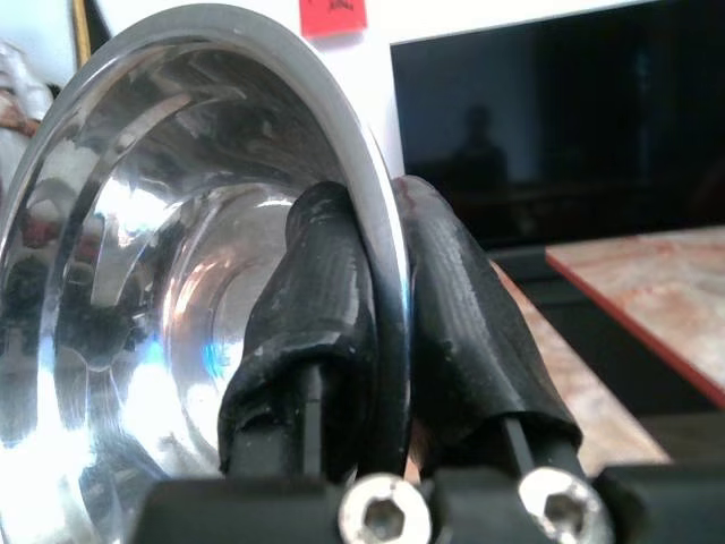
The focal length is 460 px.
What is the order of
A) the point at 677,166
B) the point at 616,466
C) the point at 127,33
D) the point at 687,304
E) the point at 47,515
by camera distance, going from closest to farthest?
the point at 616,466 < the point at 127,33 < the point at 47,515 < the point at 687,304 < the point at 677,166

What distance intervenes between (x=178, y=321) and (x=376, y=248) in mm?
104

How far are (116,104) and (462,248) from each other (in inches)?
4.17

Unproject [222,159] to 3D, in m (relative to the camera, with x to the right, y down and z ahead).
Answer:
(-0.039, -0.031, 0.130)

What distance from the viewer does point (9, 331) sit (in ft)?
0.445

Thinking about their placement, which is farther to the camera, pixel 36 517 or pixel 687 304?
pixel 687 304

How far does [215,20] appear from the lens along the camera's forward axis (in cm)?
8.4

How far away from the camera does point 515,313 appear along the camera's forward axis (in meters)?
0.062

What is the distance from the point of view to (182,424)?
5.53 inches

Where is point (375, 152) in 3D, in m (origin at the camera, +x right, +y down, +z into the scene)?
(0.002, -0.017, 0.067)

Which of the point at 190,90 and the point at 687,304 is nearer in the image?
the point at 190,90

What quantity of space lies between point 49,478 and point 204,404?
0.163 ft

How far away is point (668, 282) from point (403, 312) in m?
0.740

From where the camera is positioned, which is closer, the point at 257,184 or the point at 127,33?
the point at 127,33

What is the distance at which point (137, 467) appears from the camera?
13.8 centimetres

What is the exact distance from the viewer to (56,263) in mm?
141

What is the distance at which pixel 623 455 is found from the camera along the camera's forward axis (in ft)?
1.052

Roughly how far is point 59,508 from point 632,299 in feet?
2.148

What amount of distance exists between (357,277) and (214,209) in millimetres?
94

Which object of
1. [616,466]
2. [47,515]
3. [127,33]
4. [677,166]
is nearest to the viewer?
[616,466]

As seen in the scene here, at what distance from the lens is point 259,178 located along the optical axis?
13.0 cm

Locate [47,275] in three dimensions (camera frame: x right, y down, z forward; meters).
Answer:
(-0.098, 0.003, 0.140)

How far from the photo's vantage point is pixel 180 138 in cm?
12.7
